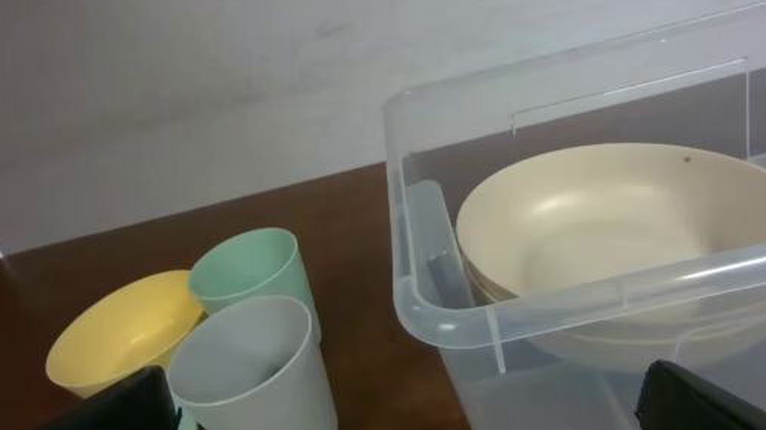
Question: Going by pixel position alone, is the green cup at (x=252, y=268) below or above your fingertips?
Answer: above

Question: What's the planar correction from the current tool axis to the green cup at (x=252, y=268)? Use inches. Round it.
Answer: 5 left and 5 down

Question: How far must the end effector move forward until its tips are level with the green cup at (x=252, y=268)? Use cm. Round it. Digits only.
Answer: 24

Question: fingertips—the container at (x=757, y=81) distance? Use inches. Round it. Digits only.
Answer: 17

